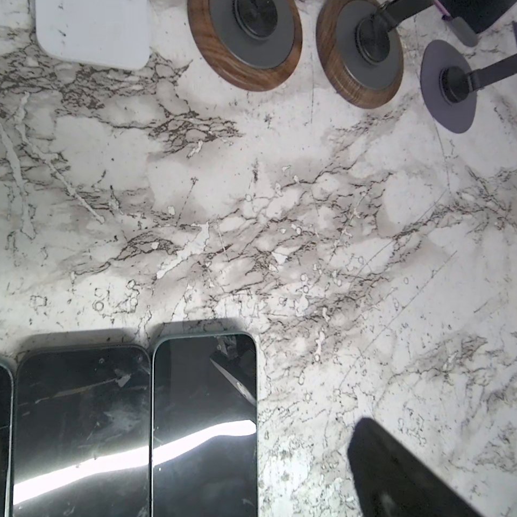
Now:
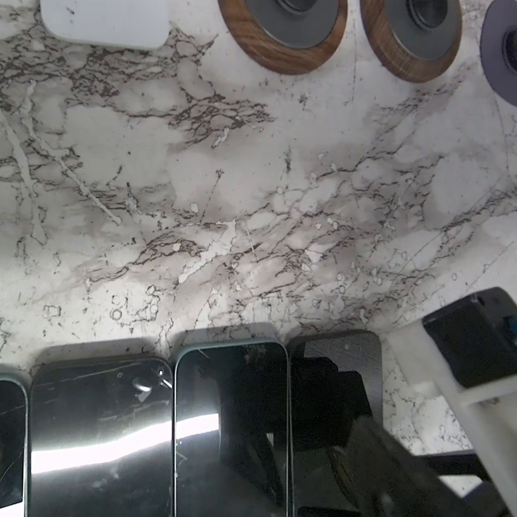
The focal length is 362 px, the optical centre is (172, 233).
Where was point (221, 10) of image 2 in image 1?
[194, 37]
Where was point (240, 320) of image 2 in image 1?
[213, 314]
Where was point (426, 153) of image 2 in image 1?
[377, 169]
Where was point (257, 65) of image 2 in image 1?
[226, 85]
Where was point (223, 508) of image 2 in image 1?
[197, 493]
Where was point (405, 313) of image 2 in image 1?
[363, 313]
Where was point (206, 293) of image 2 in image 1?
[182, 288]
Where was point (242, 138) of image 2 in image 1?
[214, 150]
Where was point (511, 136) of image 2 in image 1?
[451, 157]
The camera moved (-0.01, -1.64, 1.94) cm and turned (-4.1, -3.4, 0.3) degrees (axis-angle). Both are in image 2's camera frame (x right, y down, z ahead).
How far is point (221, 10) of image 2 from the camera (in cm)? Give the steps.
In image 1: (194, 37)
Lens distortion: small, but non-square pixels can throw off triangulation
Depth by eye ≈ 21.6 cm
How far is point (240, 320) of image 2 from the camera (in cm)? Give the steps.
In image 1: (213, 314)
Lens distortion: small, but non-square pixels can throw off triangulation
Depth by eye ≈ 22.0 cm
